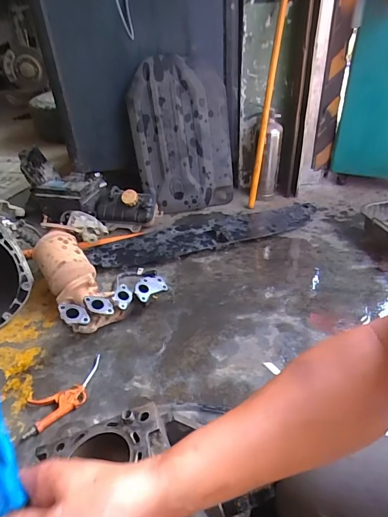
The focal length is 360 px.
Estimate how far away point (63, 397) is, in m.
0.83
